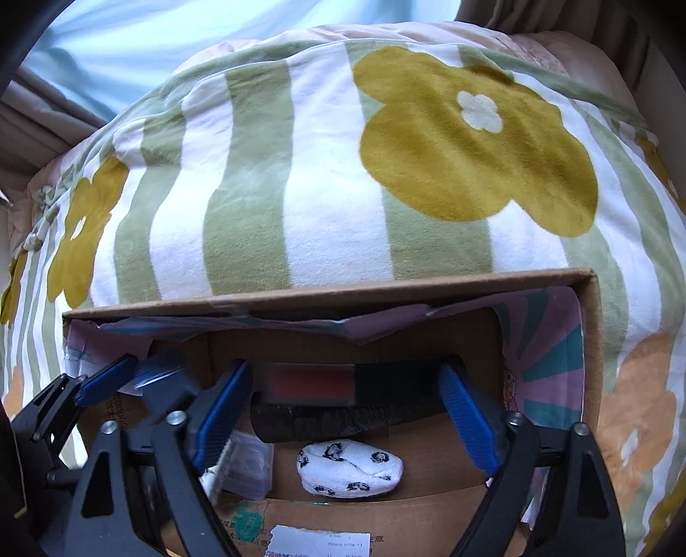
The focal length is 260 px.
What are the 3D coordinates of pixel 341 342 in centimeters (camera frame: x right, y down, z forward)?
(-0.1, 3.3, 17.1)

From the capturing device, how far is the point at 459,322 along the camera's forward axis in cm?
16.0

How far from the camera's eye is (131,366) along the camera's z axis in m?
0.134

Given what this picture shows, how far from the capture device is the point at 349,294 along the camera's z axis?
78 mm

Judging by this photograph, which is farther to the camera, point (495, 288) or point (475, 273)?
point (475, 273)

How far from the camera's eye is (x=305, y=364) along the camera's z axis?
104 mm

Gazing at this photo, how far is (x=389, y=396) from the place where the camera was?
0.100 meters

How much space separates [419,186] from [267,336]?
0.152m

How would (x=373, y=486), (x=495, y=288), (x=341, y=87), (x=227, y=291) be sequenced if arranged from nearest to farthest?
(x=495, y=288) < (x=373, y=486) < (x=227, y=291) < (x=341, y=87)

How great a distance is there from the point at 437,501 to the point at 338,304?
0.168 metres

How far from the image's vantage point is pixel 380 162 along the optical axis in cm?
18.6

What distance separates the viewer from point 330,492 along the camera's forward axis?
0.136m

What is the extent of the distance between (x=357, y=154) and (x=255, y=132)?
0.404ft

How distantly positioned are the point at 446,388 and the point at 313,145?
0.708 ft

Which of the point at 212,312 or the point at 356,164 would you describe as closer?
the point at 212,312

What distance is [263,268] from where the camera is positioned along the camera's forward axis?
0.585 feet

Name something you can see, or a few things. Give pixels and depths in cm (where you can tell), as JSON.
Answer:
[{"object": "shipping label", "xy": [321, 540]}, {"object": "red panel", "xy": [317, 381], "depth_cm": 10.2}, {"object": "open cardboard box", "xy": [326, 295], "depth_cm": 7.9}, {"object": "clear plastic case", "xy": [248, 465]}, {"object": "dark roll", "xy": [321, 422], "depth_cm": 15.3}]

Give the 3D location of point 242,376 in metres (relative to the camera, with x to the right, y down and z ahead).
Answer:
(-0.041, 0.034, 0.097)
